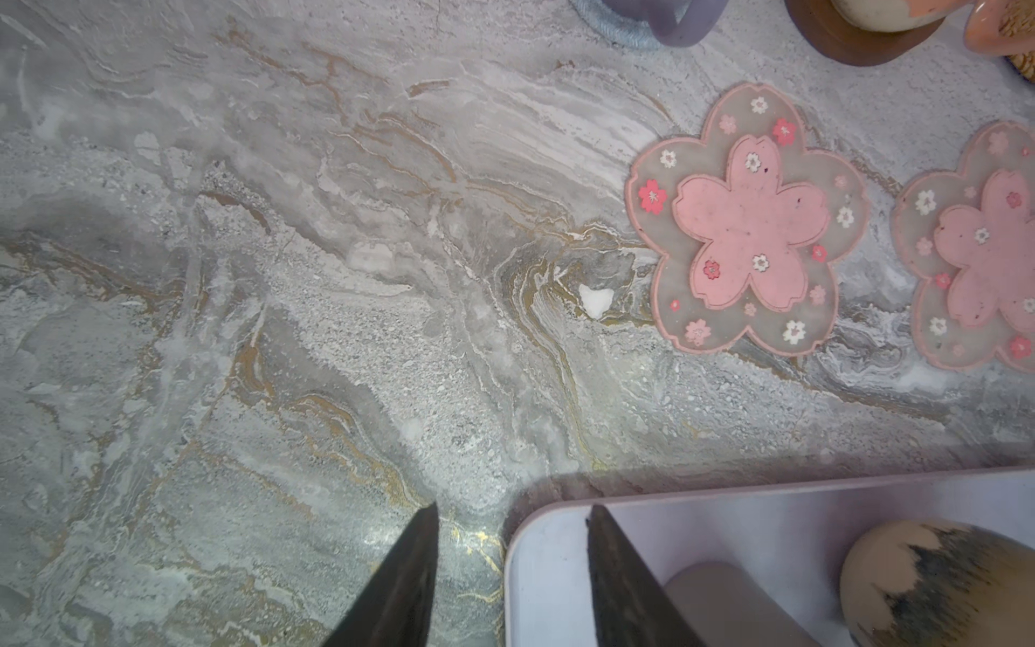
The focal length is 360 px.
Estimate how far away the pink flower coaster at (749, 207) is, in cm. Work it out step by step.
Physical size ~ 15.2 cm
Opposite edges: (721, 98), (785, 355)
Size in the image = sqrt((785 - 721)**2 + (355 - 98)**2) = 265 px
Depth = focal length * physical size / size in the image = 360 * 15.2 / 265 = 20.6 cm
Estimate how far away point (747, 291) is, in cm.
22.2
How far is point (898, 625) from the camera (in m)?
0.180
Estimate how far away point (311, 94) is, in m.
0.196
